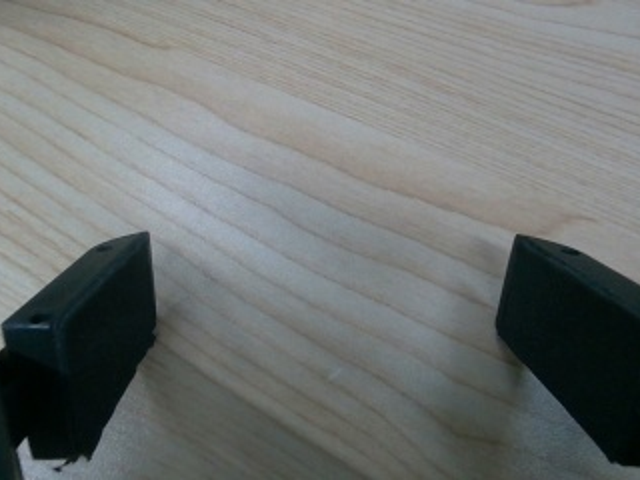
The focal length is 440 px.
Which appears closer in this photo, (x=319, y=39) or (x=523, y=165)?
(x=523, y=165)

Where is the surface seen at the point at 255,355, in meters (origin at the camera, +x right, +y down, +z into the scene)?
(-0.015, 0.026, 0.098)

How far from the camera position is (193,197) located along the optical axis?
115mm

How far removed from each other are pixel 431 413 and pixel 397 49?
11.4cm

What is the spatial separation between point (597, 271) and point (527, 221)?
45 millimetres

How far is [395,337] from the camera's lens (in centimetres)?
10.2

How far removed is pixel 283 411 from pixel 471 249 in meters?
0.061

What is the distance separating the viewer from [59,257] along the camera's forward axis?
4.12 inches

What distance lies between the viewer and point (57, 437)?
6.0 centimetres

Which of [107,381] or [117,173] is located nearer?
[107,381]

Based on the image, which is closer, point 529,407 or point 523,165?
point 529,407

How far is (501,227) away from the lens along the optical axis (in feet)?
0.387

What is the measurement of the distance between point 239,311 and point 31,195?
0.067m

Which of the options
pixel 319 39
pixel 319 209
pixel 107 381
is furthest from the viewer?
pixel 319 39

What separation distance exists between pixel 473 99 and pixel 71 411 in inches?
5.26

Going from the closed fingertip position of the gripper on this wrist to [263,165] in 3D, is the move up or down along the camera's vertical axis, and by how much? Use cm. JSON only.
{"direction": "up", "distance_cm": 2.8}

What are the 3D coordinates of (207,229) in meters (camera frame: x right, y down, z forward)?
(-0.030, -0.003, 0.111)

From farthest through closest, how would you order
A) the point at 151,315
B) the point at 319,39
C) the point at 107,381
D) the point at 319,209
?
the point at 319,39
the point at 319,209
the point at 151,315
the point at 107,381

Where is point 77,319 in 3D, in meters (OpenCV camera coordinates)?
(-0.035, 0.011, 0.059)

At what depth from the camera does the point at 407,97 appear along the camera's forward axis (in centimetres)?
13.8

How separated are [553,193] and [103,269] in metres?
0.115

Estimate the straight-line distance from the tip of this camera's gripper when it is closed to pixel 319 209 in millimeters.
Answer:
15

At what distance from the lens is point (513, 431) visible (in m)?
0.095

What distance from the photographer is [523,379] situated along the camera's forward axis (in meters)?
0.100

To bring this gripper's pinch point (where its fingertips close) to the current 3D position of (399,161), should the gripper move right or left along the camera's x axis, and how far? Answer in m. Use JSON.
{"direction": "right", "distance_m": 0.023}

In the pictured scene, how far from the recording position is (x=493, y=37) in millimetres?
153

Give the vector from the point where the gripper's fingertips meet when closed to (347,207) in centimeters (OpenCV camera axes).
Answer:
(0.8, -1.5, 0.5)
